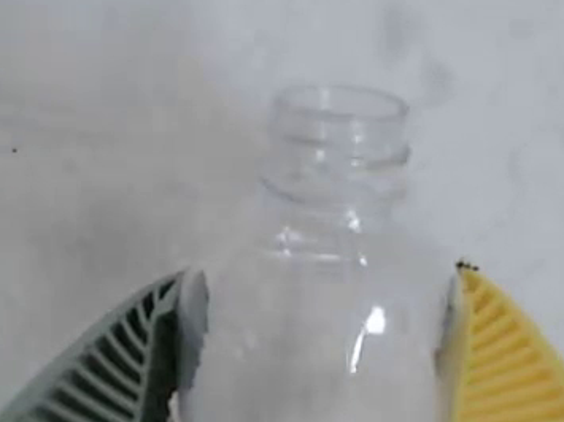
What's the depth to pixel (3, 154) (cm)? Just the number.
16.8
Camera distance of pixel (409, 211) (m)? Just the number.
0.156
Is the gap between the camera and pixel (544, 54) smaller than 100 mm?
no
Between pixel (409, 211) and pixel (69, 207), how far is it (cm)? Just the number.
7.8
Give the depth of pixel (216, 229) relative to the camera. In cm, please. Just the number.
16.4
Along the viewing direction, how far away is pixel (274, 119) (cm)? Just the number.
16.1
